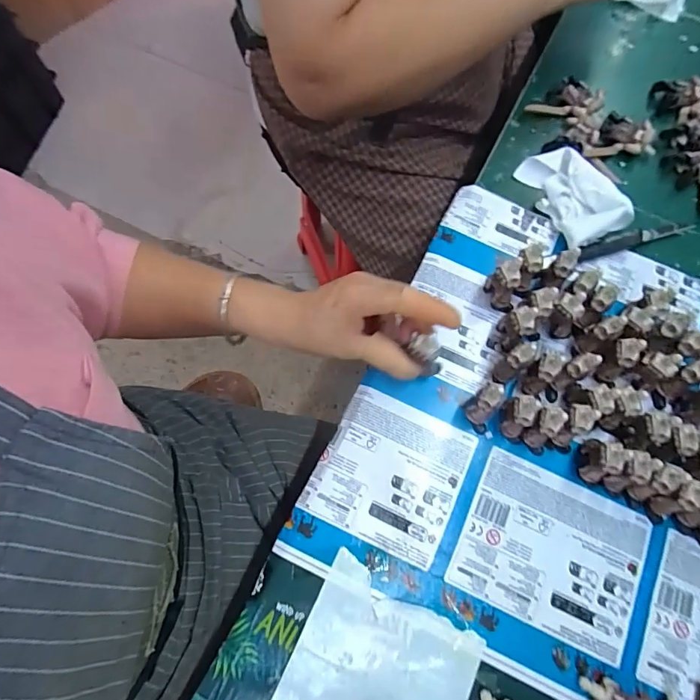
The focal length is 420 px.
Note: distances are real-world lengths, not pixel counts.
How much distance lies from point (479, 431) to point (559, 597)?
13.2cm

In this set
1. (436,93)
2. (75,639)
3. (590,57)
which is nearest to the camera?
(75,639)

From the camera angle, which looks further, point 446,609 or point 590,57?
point 590,57

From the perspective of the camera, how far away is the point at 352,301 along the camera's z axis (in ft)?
1.018

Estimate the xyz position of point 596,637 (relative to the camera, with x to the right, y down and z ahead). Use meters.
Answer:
(0.178, 0.208, 0.287)

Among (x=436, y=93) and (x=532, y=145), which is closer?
(x=532, y=145)

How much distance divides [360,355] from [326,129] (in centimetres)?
40.8

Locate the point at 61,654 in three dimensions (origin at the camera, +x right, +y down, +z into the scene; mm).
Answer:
(-129, 138, 192)

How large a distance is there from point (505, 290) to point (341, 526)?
23.0 cm

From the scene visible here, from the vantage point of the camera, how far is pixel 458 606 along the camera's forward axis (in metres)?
0.296

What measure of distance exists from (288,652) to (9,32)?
1582 mm

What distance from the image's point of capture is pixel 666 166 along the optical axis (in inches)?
16.74

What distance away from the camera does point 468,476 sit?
12.89 inches

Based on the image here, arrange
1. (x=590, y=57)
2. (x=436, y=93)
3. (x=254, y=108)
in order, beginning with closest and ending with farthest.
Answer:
(x=590, y=57) < (x=436, y=93) < (x=254, y=108)

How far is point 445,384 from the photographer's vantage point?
1.164 ft

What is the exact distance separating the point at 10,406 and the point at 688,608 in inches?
17.33

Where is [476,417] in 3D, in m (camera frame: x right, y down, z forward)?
(0.100, 0.055, 0.326)

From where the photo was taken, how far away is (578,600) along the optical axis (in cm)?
29.5

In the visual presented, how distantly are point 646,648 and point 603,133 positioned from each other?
462mm

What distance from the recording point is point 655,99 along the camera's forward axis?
46.1cm

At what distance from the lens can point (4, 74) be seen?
1219 mm

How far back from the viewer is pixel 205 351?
1.133 m
